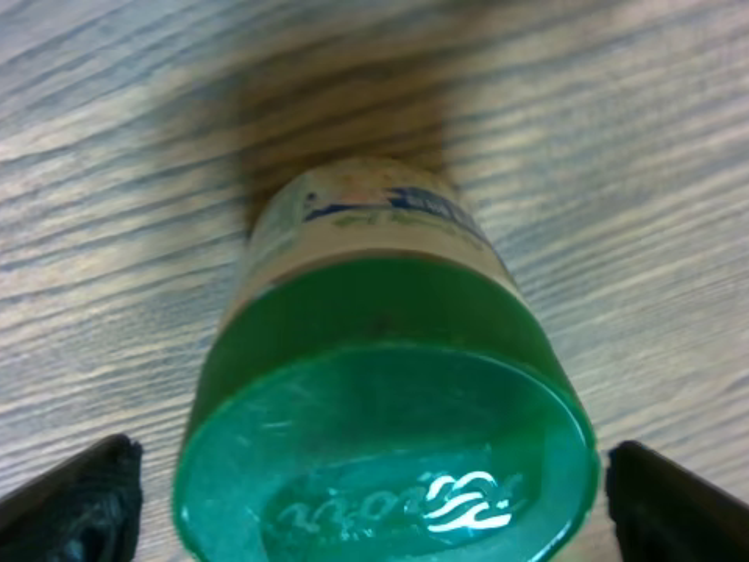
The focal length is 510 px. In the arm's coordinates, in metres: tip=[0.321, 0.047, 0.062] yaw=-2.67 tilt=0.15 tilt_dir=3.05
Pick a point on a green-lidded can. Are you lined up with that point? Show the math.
Green-lidded can: pixel (389, 444)
Where the gripper would land: (386, 463)
Error right in the picture: about -0.001 m
Error up in the picture: about 0.022 m
Picture right, in the arm's axes = (cos(yaw), sin(yaw)) = (cos(-2.67), sin(-2.67)) = (-0.891, -0.454)
Picture up, in the arm's axes = (-sin(yaw), cos(yaw)) = (0.454, -0.891)
Move = error right * picture right + error up * picture up = -0.001 * (-0.891, -0.454) + 0.022 * (0.454, -0.891) = (0.011, -0.019) m
Goal = tip + move = (0.321, 0.047) + (0.011, -0.019) = (0.332, 0.028) m
Length of the move = sqrt(0.011^2 + (-0.019)^2) = 0.022 m
Lined up (within 0.02 m)? 0.022 >= 0.02, so no
